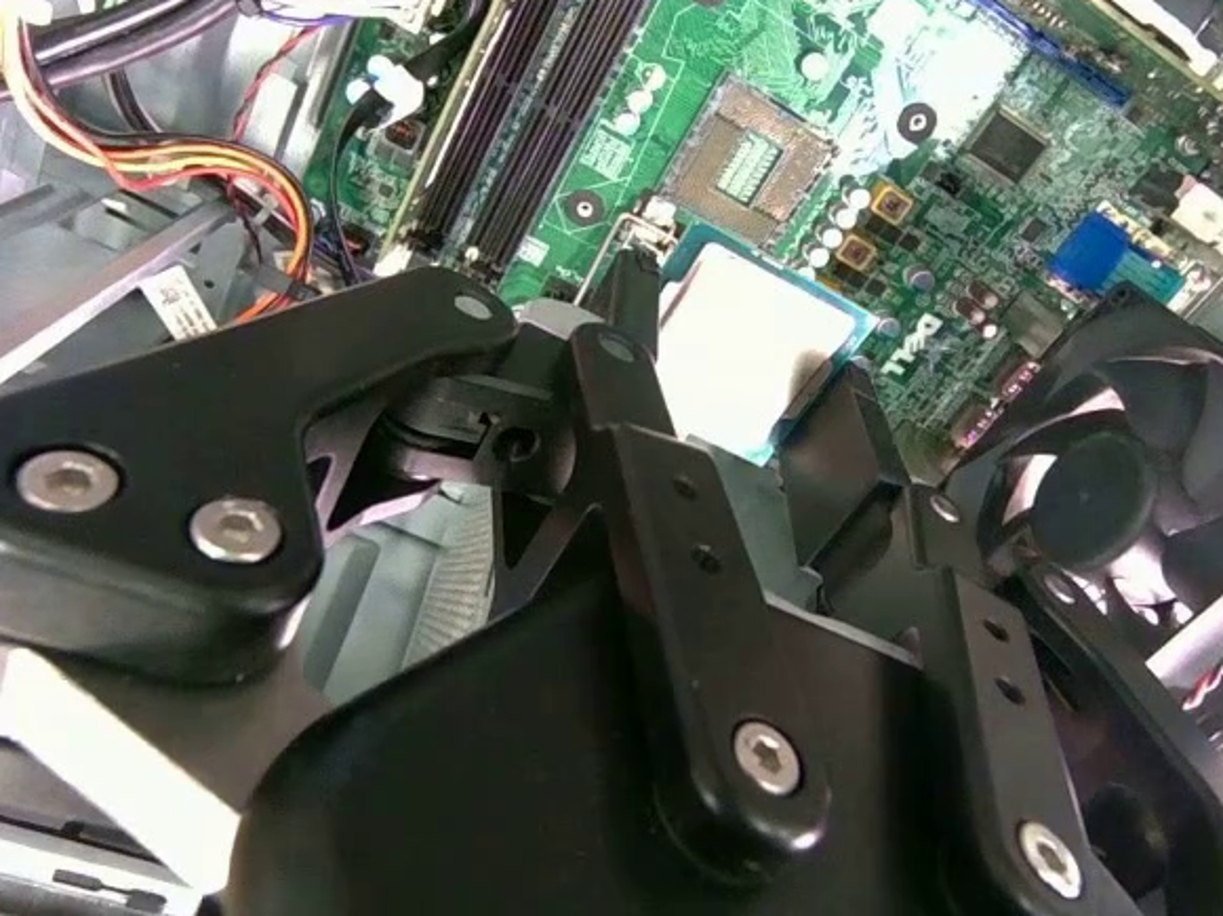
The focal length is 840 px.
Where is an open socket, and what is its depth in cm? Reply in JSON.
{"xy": [748, 142], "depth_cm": 25.4}
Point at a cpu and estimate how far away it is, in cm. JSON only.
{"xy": [756, 337], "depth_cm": 14.7}
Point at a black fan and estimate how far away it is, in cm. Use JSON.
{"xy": [1093, 487], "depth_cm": 20.5}
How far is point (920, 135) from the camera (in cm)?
25.5
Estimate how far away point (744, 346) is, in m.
0.147
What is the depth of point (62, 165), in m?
0.215
